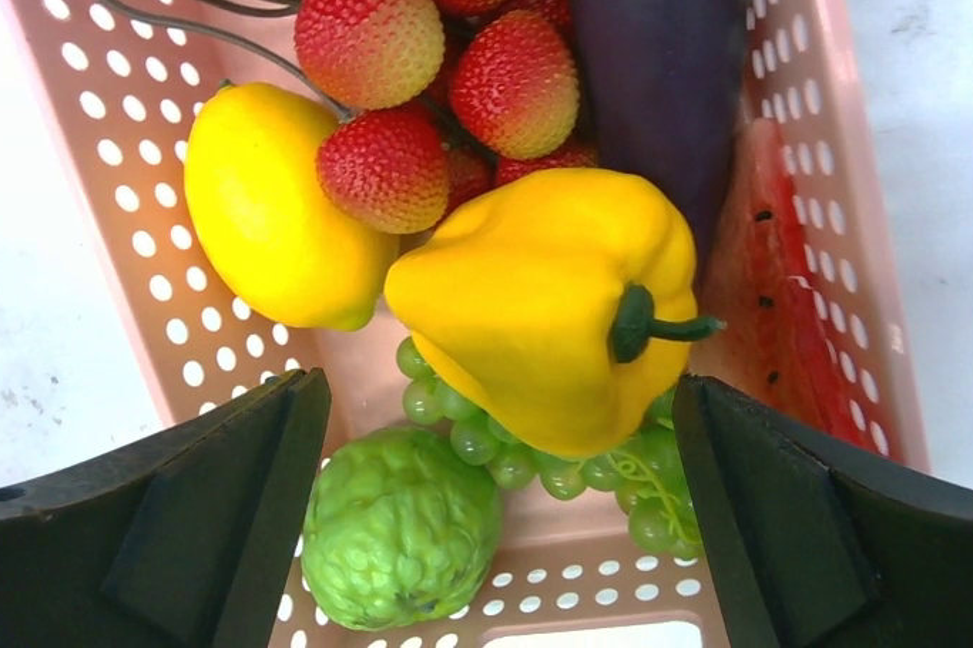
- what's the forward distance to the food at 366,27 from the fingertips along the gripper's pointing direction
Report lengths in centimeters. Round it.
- 7 centimeters
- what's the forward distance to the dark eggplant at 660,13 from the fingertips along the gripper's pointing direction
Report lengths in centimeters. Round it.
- 7 centimeters
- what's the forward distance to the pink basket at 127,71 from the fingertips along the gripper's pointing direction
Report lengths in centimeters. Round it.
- 11 centimeters
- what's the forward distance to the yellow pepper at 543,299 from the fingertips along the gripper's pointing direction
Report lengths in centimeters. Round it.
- 1 centimeter
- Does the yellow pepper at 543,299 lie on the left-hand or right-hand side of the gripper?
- right
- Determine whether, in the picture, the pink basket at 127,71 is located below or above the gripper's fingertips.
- above
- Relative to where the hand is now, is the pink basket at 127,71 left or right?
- left
